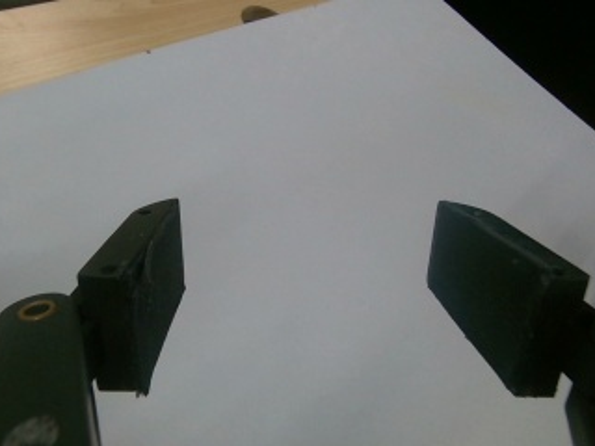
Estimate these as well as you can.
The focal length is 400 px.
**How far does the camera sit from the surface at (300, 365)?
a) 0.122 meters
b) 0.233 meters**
b

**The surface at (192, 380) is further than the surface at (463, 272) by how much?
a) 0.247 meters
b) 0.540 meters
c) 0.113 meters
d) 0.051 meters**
c

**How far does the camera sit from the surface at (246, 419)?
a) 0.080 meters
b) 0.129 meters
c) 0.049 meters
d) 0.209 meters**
d

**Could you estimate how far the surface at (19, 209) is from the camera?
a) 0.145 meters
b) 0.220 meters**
b

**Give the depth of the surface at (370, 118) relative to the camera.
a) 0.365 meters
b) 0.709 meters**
a

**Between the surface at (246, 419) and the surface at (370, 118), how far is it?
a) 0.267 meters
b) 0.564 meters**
a

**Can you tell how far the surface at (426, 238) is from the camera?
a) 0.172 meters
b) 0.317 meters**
b

